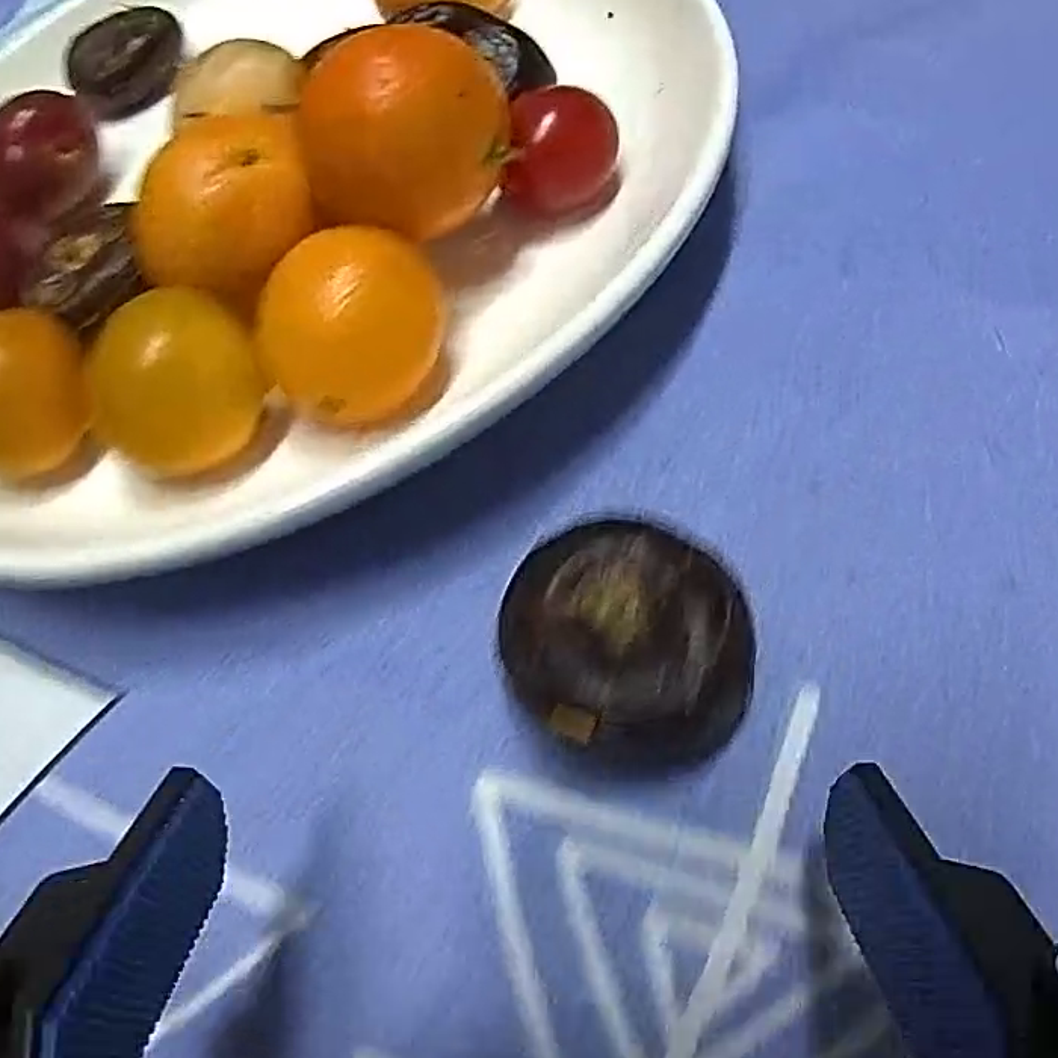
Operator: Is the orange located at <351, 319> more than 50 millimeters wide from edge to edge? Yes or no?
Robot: No.
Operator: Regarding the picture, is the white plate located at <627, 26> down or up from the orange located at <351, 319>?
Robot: up
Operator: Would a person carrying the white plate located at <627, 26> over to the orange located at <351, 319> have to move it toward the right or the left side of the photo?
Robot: left
